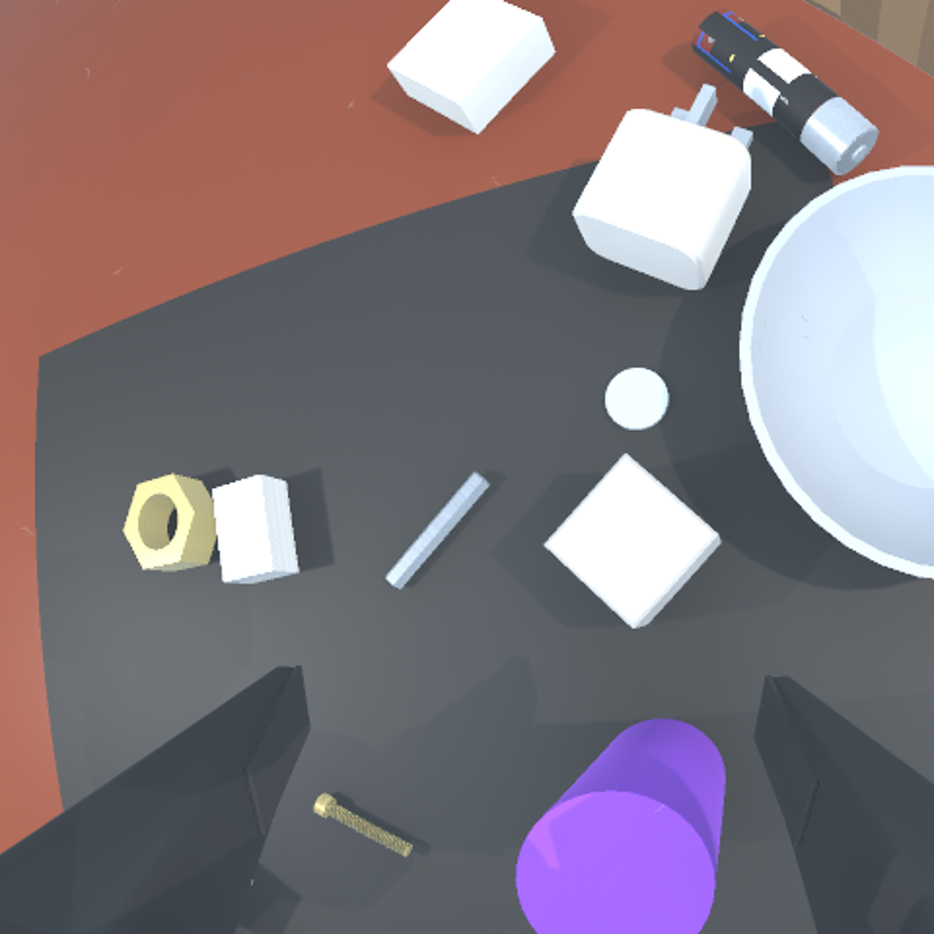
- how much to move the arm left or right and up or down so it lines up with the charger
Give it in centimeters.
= right by 3.7; up by 9.2
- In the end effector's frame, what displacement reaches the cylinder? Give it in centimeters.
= right by 1.8; down by 2.6; back by 0.7
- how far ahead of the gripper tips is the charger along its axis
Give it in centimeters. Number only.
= 11.0
